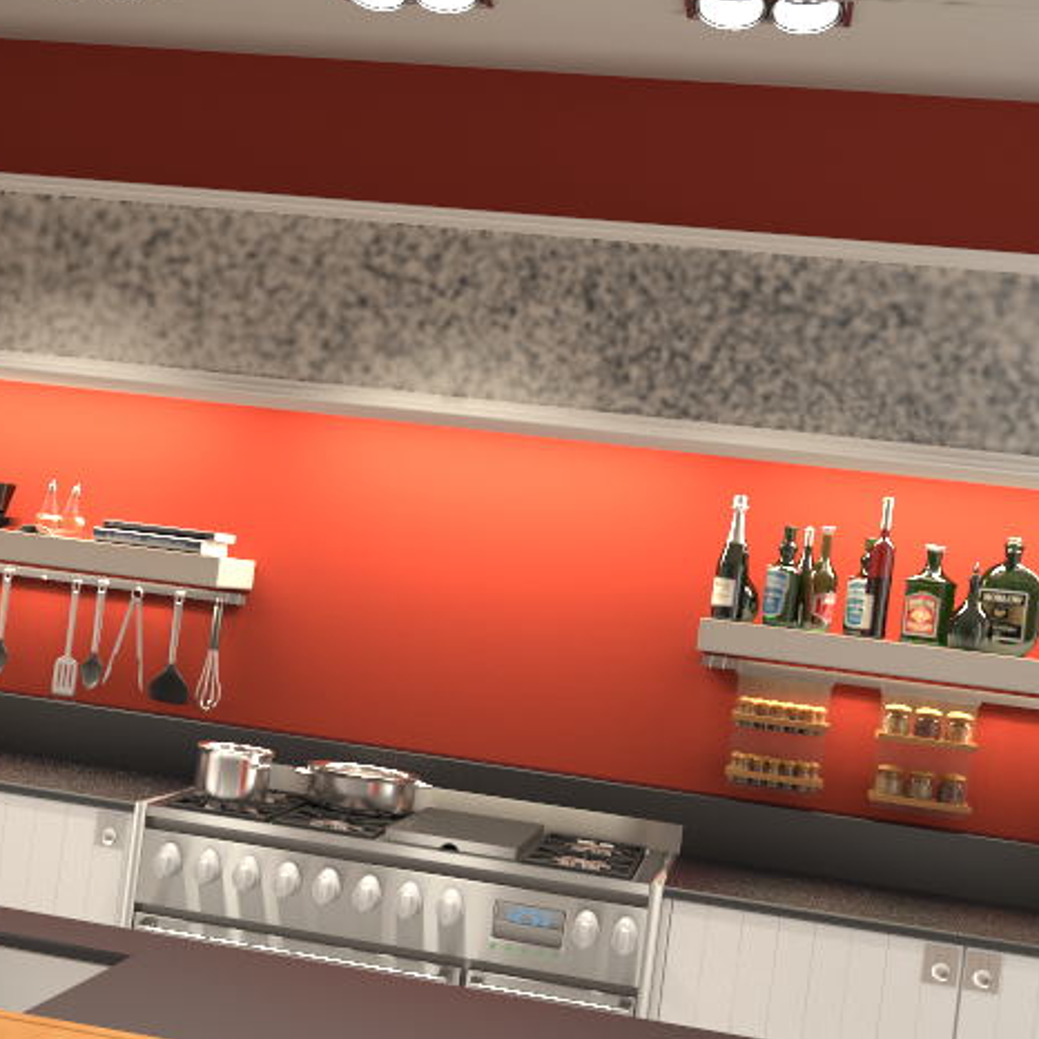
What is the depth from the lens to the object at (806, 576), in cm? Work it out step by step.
Edges: (808, 525), (801, 628)
Actual span across the view ≈ 27.4 cm
Span in the image = sqrt((808 - 801)^2 + (628 - 525)^2) = 103 px
Focal length ≈ 1980 px
Depth = focal length * actual span / span in the image = 1980 * 27.4 / 103 = 526.7 cm
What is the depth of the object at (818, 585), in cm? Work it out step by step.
Edges: (834, 527), (814, 629)
Actual span across the view ≈ 27.4 cm
Span in the image = sqrt((834 - 814)^2 + (629 - 527)^2) = 104 px
Depth = focal length * actual span / span in the image = 1980 * 27.4 / 104 = 521.7 cm
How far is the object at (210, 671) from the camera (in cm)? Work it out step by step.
Edges: (214, 601), (211, 709)
Actual span across the view ≈ 31.3 cm
Span in the image = sqrt((214 - 211)^2 + (709 - 601)^2) = 108 px
Depth = focal length * actual span / span in the image = 1980 * 31.3 / 108 = 573.8 cm
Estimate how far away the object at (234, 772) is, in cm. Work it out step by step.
Edges: (195, 772), (269, 772)
Actual span across the view ≈ 19.0 cm
Span in the image = 269 - 195 = 74 px
Depth = focal length * actual span / span in the image = 1980 * 19.0 / 74 = 508.4 cm
